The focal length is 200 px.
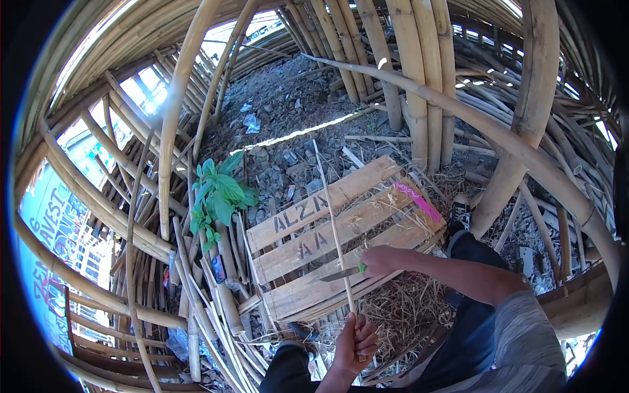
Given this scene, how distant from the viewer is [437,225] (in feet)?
1.714

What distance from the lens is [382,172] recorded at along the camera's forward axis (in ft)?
2.213

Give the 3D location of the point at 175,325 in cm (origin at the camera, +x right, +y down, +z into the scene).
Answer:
(-94.0, 84.8, 81.2)

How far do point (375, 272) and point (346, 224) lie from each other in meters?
0.215

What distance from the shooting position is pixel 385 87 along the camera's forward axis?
1077 millimetres

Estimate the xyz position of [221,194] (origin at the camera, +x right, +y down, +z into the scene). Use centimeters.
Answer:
(-55.8, 0.8, 101.9)

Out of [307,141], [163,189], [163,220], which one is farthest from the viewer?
[307,141]

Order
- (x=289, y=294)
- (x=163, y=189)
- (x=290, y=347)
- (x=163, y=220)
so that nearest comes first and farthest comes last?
1. (x=289, y=294)
2. (x=290, y=347)
3. (x=163, y=189)
4. (x=163, y=220)

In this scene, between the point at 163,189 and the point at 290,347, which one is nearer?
the point at 290,347

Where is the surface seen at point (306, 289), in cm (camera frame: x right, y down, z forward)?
(-4.3, 27.7, 53.0)

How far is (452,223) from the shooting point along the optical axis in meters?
0.691

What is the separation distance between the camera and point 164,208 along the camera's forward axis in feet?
2.818

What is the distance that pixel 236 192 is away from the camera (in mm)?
1057

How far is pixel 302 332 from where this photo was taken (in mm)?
734

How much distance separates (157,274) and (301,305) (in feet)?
4.804

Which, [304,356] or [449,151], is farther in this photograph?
[449,151]

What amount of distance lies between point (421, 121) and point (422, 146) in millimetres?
142

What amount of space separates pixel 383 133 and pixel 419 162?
49.8 centimetres

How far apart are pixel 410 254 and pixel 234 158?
1.106 meters

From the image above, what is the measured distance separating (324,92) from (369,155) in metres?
1.009

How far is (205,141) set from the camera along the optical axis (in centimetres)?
214.6

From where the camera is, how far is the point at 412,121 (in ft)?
2.558

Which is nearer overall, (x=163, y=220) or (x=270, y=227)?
(x=270, y=227)
